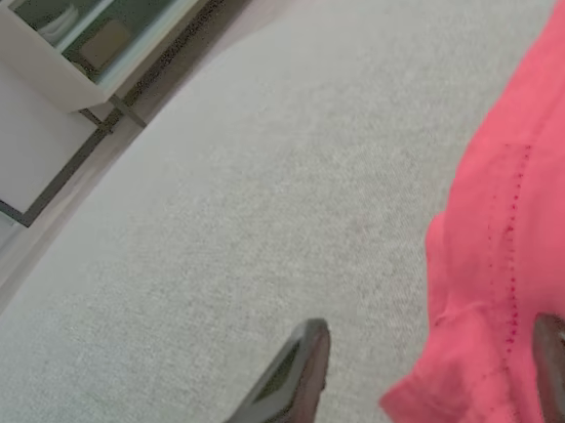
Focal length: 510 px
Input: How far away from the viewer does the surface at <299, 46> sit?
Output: 36.5 centimetres
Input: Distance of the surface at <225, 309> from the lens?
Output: 21.0 centimetres
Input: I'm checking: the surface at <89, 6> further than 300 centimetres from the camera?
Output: Nope
